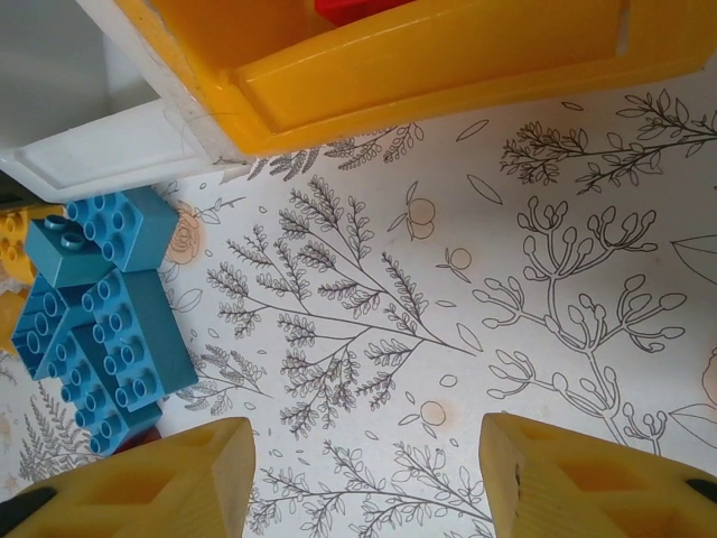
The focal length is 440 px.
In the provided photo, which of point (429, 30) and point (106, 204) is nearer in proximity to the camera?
point (429, 30)

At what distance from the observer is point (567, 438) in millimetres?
76

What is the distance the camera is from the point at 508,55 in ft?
0.306

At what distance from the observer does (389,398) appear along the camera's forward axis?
0.159 m

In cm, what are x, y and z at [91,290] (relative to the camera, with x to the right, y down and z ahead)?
(-13.0, 1.1, 20.8)

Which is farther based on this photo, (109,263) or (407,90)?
(109,263)

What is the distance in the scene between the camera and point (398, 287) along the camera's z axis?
15.3 cm

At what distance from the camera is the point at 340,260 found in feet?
0.536

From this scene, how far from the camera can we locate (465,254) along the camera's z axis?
0.140 meters

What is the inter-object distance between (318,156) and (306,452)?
0.393 feet

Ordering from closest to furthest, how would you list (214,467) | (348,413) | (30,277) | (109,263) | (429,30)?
(214,467)
(429,30)
(348,413)
(109,263)
(30,277)

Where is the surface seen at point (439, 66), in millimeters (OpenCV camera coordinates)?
(18, -46, 100)

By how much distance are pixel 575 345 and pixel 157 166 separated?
15.0 cm

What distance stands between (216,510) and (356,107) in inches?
3.74

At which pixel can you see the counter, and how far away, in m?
(504, 280), 0.135 m

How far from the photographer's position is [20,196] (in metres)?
0.203

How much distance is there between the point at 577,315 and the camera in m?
0.126

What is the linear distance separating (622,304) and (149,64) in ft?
0.472
